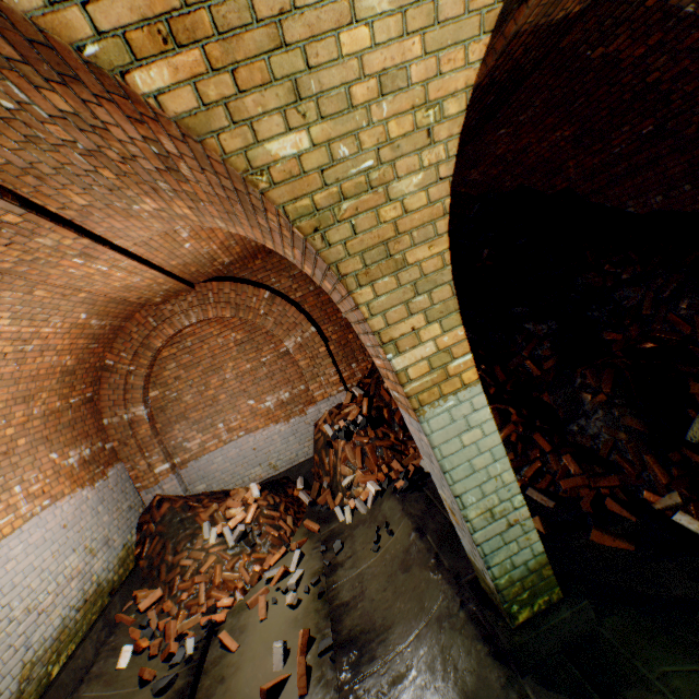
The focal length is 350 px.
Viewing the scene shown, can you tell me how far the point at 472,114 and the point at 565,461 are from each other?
434 centimetres

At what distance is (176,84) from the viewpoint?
1.36m

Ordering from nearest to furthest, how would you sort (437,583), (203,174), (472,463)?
(203,174)
(472,463)
(437,583)

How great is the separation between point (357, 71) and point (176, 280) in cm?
503

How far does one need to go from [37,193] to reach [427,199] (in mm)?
2817

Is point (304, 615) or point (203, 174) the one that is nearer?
point (203, 174)

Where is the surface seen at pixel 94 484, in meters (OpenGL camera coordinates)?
(-4.25, -2.25, -5.82)

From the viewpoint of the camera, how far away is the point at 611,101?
14.5 feet

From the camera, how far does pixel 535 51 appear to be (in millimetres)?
3547

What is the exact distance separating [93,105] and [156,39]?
534mm

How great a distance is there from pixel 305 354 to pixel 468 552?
204 inches

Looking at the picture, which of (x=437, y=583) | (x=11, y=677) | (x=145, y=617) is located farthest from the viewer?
(x=145, y=617)

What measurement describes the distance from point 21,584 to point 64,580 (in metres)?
0.63

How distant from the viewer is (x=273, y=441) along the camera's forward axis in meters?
7.59

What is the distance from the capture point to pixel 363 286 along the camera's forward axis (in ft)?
6.61

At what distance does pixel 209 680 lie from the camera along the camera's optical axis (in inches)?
154

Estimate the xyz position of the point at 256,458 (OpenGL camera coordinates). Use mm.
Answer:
(-2015, -2345, -7543)

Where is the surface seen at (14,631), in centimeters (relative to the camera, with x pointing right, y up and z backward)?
(-363, -306, -379)

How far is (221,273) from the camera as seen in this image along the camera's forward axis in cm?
689

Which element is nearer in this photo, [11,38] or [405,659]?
[11,38]

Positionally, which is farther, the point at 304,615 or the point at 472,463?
the point at 304,615

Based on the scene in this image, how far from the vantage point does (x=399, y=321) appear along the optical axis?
2105 millimetres

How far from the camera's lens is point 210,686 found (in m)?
3.84
